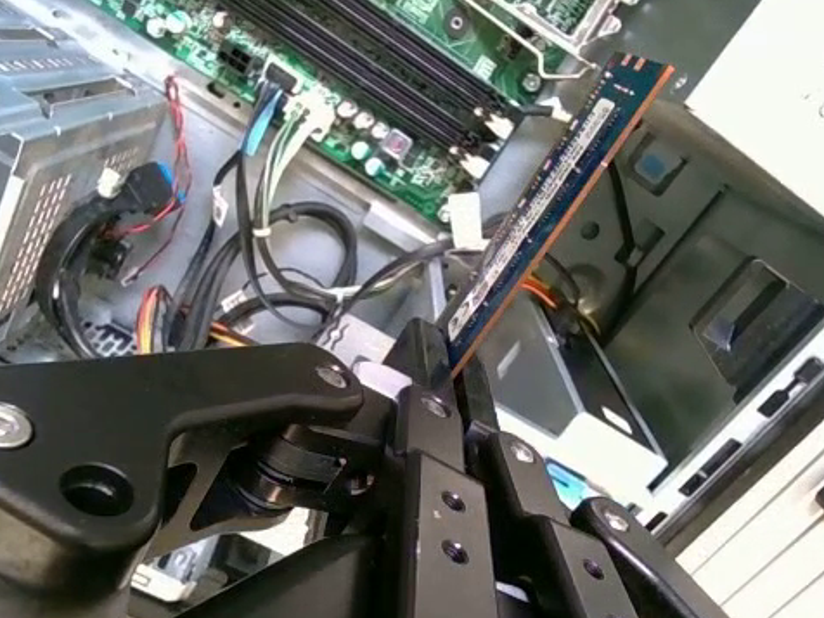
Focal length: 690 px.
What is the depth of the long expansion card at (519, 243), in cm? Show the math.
Actual size ≈ 6.7 cm
Edge pixels: (448, 348), (645, 61)
Size in pixels = √((645 - 448)² + (348 - 61)²) = 348 px
Distance = focal length × actual size / size in pixels = 690 × 6.7 / 348 = 13.3 cm
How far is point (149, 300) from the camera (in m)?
0.34
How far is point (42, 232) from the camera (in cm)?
25.9
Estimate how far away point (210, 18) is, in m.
0.30
